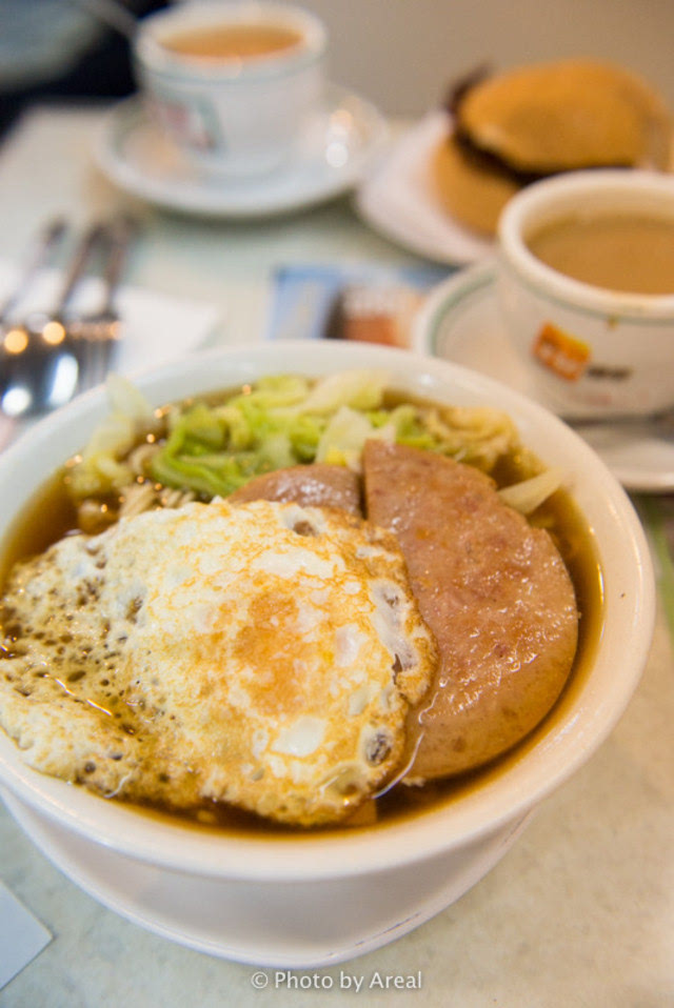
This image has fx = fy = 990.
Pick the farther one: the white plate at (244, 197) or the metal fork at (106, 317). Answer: the white plate
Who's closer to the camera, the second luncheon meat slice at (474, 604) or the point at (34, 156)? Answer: the second luncheon meat slice at (474, 604)
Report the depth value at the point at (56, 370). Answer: 39.8 centimeters
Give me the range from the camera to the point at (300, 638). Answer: 25.8 centimeters
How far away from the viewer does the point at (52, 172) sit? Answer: 55.2 centimeters
